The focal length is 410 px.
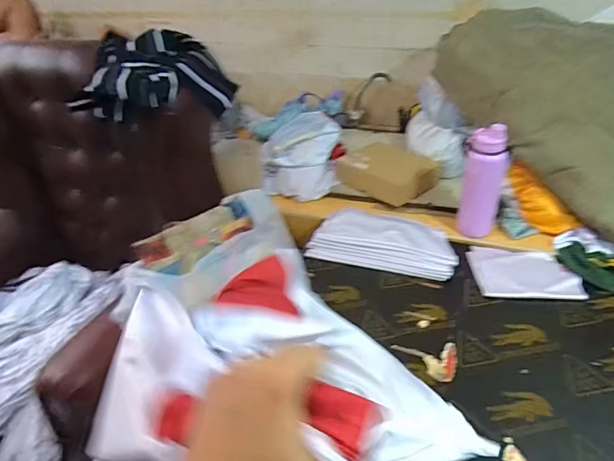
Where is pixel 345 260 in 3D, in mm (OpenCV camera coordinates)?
(99, 77, 1050)

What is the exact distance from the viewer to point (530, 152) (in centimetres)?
103.8

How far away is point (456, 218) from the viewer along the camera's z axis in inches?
42.56

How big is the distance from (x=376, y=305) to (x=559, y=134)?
2.032ft

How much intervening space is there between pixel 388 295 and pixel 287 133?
72.2cm

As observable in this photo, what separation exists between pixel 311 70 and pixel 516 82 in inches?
37.20

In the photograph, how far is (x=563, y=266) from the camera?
969 mm

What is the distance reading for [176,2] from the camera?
197.3cm

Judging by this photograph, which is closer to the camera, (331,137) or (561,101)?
(561,101)

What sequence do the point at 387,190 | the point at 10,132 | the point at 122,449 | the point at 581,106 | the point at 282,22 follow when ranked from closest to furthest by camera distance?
the point at 122,449 → the point at 581,106 → the point at 387,190 → the point at 10,132 → the point at 282,22

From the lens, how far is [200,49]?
3.646ft

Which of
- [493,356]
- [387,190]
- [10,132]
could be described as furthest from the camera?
[10,132]

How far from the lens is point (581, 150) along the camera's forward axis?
0.956 metres

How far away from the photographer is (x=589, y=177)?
962 mm

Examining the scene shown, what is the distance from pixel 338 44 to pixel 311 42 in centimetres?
11.6

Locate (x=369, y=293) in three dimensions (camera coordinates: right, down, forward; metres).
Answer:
(0.146, 0.145, 0.941)

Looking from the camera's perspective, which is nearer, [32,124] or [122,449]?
[122,449]

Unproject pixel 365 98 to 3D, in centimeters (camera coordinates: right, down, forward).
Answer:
(24.3, -54.3, 167.8)

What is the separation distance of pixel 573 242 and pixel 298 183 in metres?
0.778

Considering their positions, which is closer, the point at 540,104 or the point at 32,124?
the point at 540,104

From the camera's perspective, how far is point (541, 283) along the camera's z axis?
91.5cm

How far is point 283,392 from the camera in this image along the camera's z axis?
290 millimetres

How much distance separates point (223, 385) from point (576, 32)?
1240mm
